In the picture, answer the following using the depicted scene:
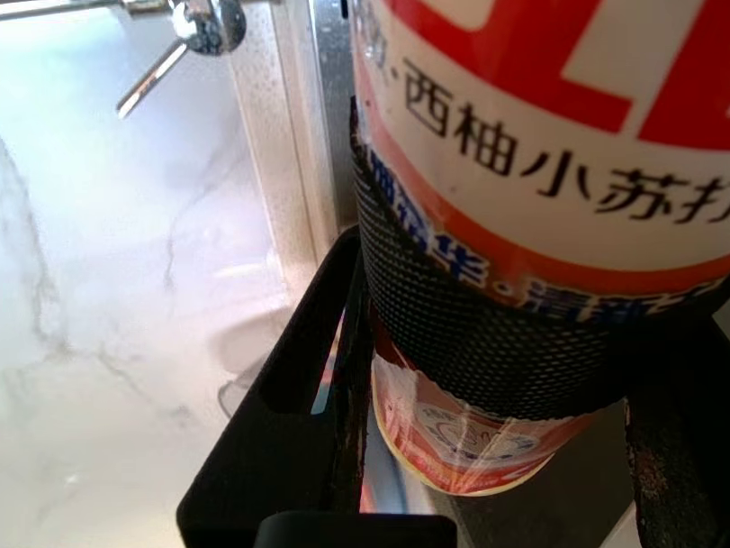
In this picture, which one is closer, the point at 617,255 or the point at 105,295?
the point at 617,255

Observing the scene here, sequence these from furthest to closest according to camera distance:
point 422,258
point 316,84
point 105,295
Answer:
point 105,295 > point 316,84 > point 422,258

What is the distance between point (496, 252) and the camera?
0.215 ft

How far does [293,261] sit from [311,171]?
19.2 centimetres

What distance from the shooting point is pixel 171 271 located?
721 mm

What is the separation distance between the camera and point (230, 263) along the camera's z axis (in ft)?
2.44

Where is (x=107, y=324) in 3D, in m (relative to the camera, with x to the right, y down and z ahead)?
(-0.307, 0.061, 0.748)

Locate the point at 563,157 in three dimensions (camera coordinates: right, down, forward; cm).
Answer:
(1.8, -1.1, 5.2)

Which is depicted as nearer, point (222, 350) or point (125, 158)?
point (125, 158)

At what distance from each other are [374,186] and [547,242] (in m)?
0.02

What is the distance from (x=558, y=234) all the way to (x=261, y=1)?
44.1cm

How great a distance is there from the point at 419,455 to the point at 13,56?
1.709 feet

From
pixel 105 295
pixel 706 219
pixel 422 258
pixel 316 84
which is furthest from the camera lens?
pixel 105 295

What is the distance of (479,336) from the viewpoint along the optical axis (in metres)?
0.08

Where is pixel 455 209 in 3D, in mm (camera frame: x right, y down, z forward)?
(10, -7, 64)

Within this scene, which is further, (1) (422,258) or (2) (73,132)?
(2) (73,132)

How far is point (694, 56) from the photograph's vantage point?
4.2cm

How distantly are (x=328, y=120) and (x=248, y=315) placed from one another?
1.268 feet

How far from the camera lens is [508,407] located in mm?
91

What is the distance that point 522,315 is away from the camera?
0.237 feet

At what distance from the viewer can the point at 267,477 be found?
0.269 ft

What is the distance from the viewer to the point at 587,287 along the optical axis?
6.5 cm

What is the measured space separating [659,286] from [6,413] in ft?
2.95
